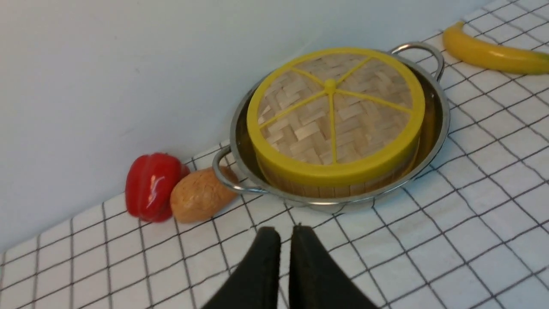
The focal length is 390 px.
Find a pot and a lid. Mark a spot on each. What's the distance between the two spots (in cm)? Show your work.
Pot: at (435, 125), depth ≈ 45.8 cm
Lid: at (336, 110), depth ≈ 45.3 cm
Difference in the image plane ≈ 11.9 cm
Depth difference = 45.8 - 45.3 = 0.5 cm
Straight-line distance = √(difference in the image plane² + depth difference²) = √(11.9² + 0.5²) = 11.9 cm
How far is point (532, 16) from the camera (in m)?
0.640
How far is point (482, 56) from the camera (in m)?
0.559
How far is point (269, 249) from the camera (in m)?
0.098
